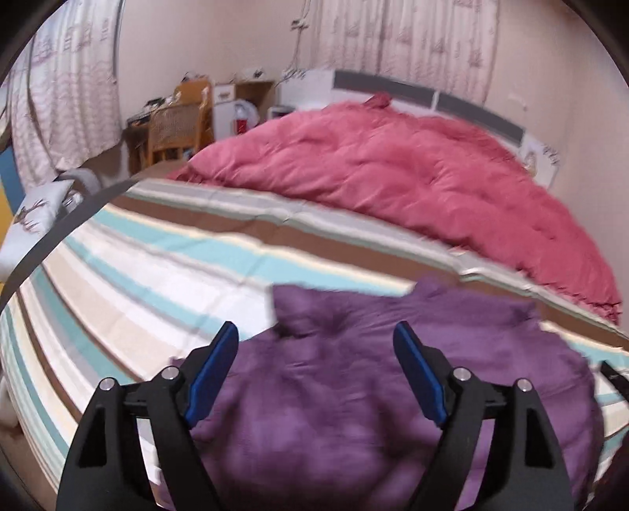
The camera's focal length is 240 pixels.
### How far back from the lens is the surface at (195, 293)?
~23.5 cm

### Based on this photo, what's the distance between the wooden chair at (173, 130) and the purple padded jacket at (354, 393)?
~145.7 cm

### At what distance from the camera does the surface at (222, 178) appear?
~52.3 cm

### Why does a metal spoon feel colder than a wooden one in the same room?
Metal conducts heat away from your hand faster than wood does.

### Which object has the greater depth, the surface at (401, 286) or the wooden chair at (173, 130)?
The wooden chair at (173, 130)

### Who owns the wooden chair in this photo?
The photo can't tell you who owns the chair.

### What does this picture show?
It shows a bedroom where a two-fingered gripper is over a bunched-up purple padded item on a striped bed, with a reddish-pink comforter heaped near the headboard and a chair and desk behind.

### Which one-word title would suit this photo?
Bedroom

